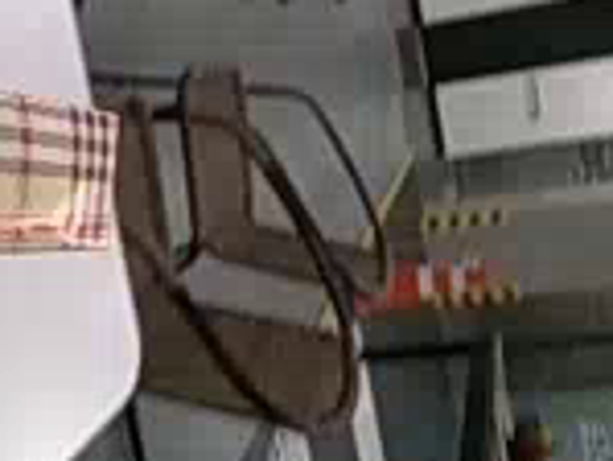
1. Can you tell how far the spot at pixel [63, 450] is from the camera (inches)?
19.9 inches
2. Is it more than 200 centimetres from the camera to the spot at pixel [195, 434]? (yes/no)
Yes
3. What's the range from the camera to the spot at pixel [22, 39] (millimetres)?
516 millimetres
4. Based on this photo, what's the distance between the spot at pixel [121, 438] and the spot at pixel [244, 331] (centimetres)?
86.5 centimetres
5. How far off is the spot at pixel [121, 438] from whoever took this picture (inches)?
90.1 inches
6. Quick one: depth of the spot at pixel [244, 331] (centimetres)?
158.5 centimetres
